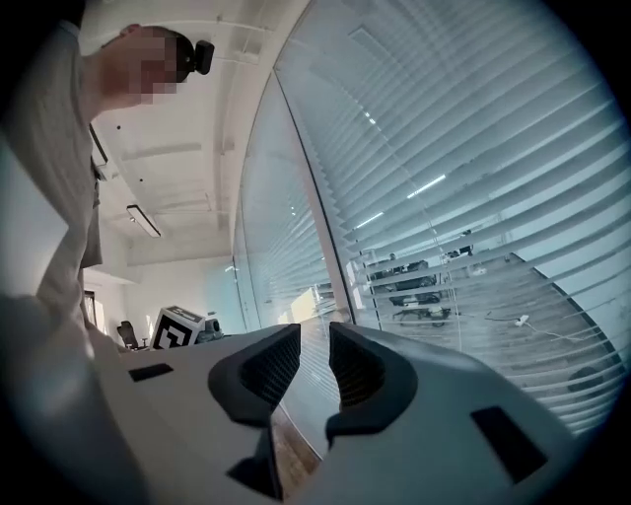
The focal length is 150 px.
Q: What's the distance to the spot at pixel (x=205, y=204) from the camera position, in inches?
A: approximately 118.3 in
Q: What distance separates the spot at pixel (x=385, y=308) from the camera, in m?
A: approximately 0.229 m
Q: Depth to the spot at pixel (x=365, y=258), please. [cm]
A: approximately 25.9 cm
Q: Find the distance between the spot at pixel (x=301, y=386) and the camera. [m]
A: approximately 0.556 m
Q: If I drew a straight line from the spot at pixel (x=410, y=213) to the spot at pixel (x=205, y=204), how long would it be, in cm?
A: approximately 404.0 cm
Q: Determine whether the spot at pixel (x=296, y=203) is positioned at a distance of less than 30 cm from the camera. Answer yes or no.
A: no
